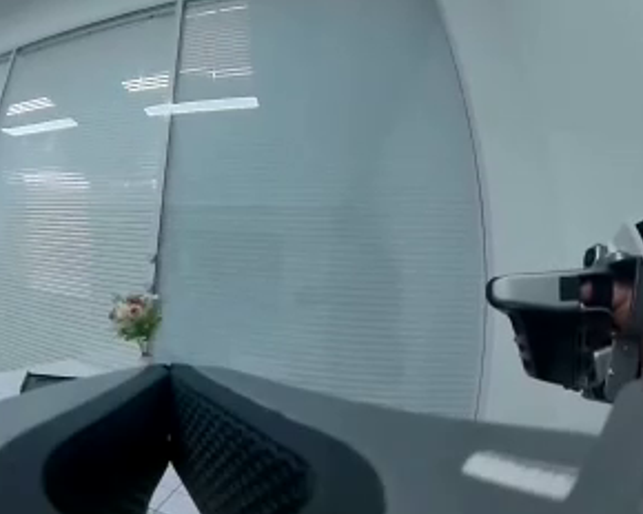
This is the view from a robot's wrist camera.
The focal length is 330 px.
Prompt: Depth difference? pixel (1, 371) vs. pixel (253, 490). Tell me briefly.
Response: Close to 924 millimeters.

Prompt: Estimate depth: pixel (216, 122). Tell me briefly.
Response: Approximately 1147 millimeters.

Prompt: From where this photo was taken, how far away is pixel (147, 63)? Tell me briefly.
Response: 1160 millimeters.

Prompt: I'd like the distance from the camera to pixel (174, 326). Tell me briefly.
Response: About 1072 millimeters.

